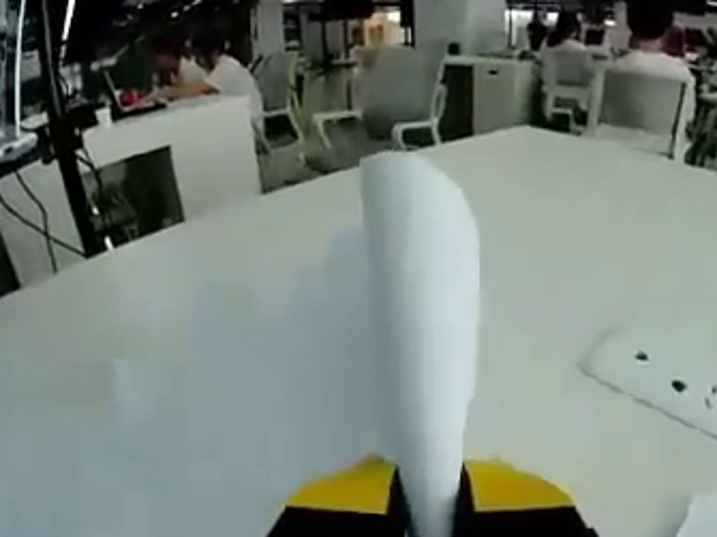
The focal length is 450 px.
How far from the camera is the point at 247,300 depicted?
1.192 feet

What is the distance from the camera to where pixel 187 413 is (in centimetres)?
25.2

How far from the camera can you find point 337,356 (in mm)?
290

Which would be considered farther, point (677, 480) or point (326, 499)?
point (677, 480)

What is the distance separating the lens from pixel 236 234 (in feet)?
1.587

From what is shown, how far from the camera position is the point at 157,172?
182.8 centimetres

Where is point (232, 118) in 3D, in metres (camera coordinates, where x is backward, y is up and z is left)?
(-1.848, 0.645, 0.568)

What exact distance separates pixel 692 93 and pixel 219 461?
200.9cm

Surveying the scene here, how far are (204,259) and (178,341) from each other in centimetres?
13.4

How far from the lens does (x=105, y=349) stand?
0.315 meters

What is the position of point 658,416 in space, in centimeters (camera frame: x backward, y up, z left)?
(-20.3, -8.6, -16.5)

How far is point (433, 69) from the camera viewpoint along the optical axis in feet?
6.542

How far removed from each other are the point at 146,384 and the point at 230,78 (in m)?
2.377

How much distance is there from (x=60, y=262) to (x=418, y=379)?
6.136 feet

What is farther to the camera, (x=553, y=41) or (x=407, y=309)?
(x=553, y=41)

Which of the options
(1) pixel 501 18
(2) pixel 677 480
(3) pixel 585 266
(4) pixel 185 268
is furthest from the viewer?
(1) pixel 501 18

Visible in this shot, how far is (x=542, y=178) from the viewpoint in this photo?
0.576 metres

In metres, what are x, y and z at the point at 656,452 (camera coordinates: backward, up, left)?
(-0.183, -0.098, -0.151)

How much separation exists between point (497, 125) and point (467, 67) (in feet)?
1.891

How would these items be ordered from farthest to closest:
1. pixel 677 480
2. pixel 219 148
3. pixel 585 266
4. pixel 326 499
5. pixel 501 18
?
pixel 501 18, pixel 219 148, pixel 585 266, pixel 677 480, pixel 326 499

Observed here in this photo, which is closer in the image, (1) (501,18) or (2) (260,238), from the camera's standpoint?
(2) (260,238)

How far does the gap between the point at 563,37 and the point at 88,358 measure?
3.652 meters

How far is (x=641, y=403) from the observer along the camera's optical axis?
8.45 inches
